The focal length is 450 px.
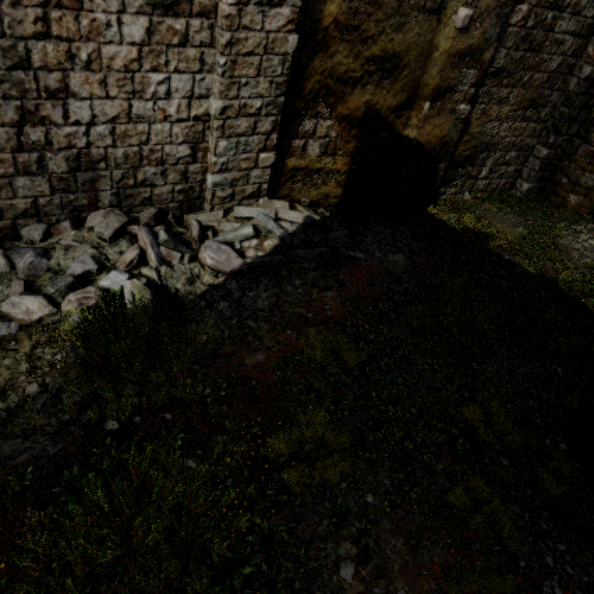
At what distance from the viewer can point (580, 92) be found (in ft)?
38.1

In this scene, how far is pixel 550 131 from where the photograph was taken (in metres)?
12.3

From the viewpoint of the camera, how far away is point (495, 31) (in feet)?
29.9

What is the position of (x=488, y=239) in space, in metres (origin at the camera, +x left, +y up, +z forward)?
(-4.58, 1.45, 10.97)

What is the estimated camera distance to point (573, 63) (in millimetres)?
11290

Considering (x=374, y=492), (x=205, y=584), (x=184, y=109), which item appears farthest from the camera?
(x=184, y=109)

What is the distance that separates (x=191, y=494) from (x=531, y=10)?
446 inches

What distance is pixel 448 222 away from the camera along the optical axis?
1142cm

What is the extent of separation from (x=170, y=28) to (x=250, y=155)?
8.52 feet

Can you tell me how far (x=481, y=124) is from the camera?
1122 cm

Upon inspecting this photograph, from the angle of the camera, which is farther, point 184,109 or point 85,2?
point 184,109

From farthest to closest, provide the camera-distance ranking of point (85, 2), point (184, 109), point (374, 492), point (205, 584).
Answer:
point (184, 109)
point (85, 2)
point (374, 492)
point (205, 584)

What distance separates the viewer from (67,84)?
6.47 metres

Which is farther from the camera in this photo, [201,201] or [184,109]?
[201,201]

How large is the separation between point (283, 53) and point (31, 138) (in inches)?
172

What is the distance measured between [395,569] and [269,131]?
23.1 ft

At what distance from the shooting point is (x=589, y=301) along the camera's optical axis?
31.1 ft

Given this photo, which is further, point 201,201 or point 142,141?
point 201,201

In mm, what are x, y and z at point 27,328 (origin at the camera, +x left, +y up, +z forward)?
(4059, -448, 6498)

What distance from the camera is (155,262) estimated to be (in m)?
7.56

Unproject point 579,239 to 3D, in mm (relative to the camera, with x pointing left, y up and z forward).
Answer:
(-7143, 1534, 11738)

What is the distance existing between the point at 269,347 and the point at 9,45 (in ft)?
18.9

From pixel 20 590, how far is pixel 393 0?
9.84 metres
